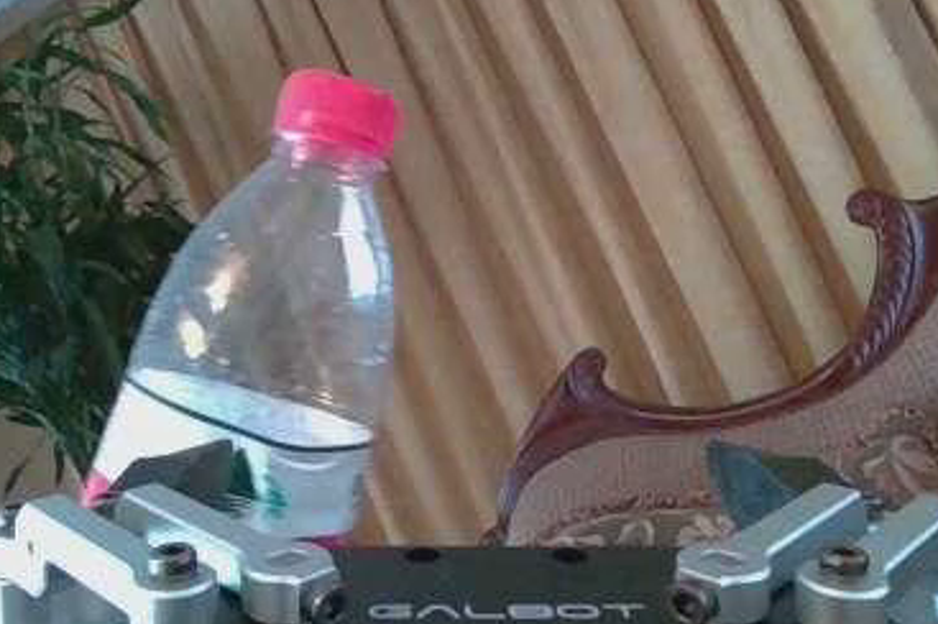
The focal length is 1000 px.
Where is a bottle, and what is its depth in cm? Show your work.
Position in the image: (259, 333)
Opposite edges: (236, 452), (338, 74)
Size in the image = sqrt((338 - 236)^2 + (452 - 74)^2) = 392 px
Physical size: about 9.7 cm
Depth = focal length * physical size / size in the image = 1000 * 9.7 / 392 = 24.7 cm
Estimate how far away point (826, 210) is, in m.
2.144
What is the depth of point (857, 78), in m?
2.067
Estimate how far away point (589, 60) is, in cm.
232.8
